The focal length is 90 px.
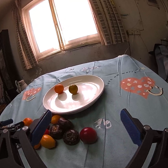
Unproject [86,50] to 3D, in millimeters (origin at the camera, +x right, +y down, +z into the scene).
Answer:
(30, -452, 1075)

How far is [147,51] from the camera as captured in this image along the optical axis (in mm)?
911

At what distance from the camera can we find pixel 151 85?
240 mm

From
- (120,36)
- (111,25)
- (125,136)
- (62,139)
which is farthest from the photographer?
(120,36)

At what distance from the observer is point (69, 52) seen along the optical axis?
3.653ft

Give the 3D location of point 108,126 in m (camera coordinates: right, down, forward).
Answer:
(0.059, 0.102, 0.178)

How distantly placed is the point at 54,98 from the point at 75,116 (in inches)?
6.27

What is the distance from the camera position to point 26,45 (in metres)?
0.987

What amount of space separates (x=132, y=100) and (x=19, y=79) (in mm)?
1868

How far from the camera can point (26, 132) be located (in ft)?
0.187

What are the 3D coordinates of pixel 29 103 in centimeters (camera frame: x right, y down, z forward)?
(-29.3, 9.9, 37.9)

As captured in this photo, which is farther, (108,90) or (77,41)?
(77,41)

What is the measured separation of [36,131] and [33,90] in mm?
519

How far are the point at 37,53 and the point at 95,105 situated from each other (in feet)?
4.685

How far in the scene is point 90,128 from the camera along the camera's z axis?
0.167 metres

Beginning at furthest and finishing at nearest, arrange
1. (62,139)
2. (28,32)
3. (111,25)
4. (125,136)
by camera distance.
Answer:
(28,32) > (111,25) > (62,139) > (125,136)

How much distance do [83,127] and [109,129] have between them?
2.81 inches

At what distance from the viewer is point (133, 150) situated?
0.344 ft

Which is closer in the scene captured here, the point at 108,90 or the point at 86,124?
the point at 86,124

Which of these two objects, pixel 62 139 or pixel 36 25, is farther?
pixel 36 25

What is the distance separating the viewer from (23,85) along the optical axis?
0.955 m

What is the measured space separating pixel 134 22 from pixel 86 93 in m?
1.187

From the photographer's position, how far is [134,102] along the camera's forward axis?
0.208 m
